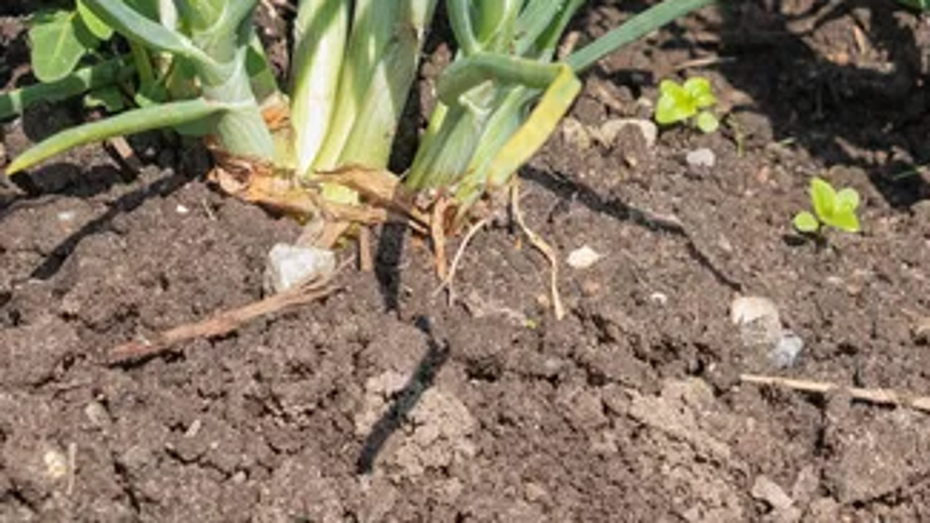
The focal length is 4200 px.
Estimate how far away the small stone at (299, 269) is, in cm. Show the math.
Opposite edges: (264, 268), (335, 268)
True size ≈ 2.1 cm
Size in pixels = 335 - 264 = 71 px
Distance from the camera = focal length * true size / size in pixels = 4200 * 2.1 / 71 = 124.2 cm
